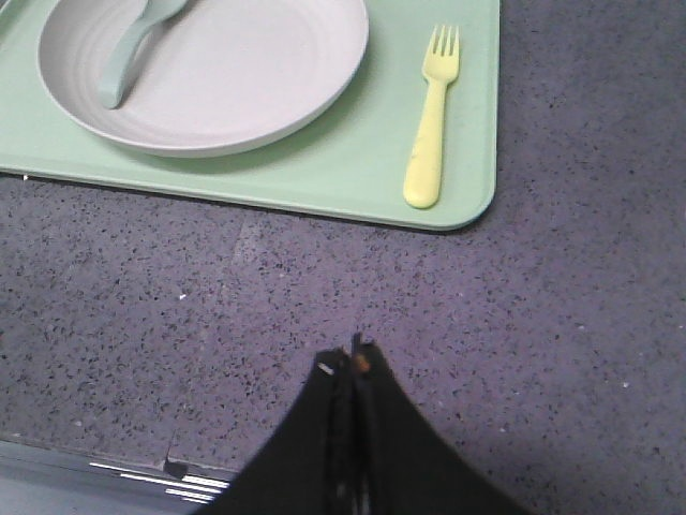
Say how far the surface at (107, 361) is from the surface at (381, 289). 0.149 m
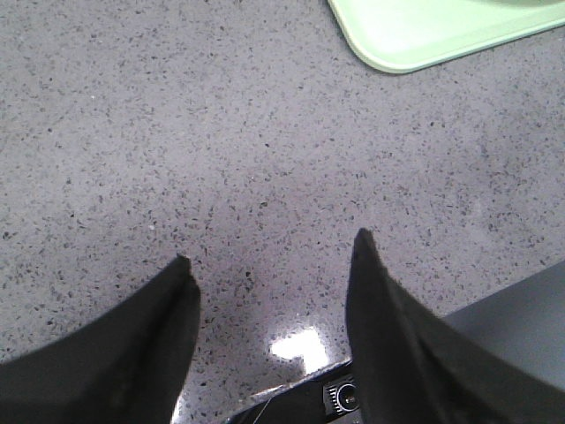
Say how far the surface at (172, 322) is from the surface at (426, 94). 0.249 m
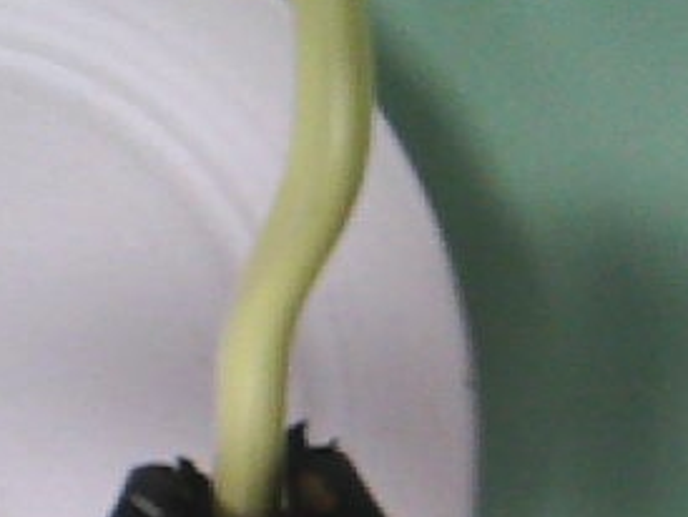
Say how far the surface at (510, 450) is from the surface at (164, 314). 0.071 m
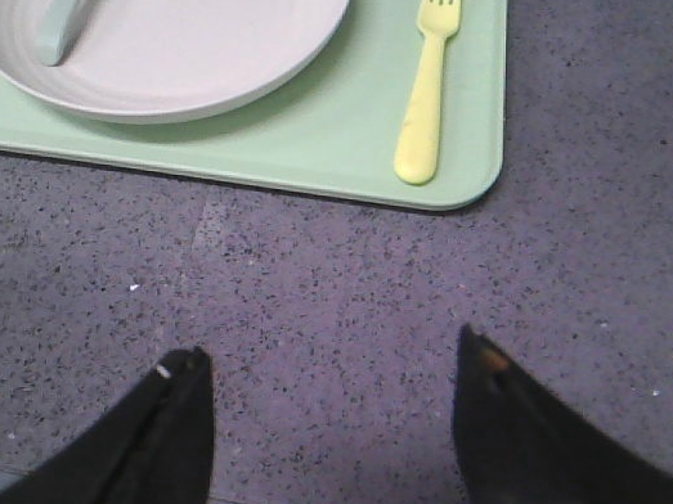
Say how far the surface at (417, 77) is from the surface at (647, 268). 0.154 m
